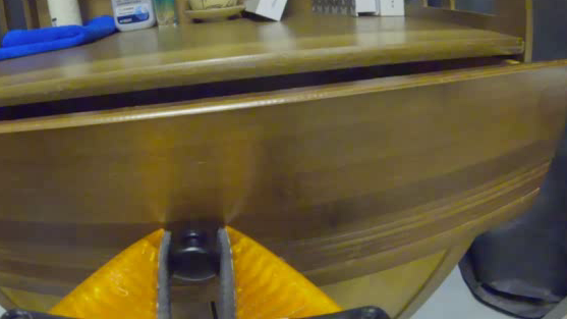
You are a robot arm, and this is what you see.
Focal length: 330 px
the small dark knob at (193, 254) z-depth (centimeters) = 12.8
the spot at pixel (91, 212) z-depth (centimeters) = 13.4
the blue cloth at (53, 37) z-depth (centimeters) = 29.0
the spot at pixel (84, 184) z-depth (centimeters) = 12.6
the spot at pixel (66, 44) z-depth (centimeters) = 29.5
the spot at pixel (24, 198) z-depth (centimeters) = 12.3
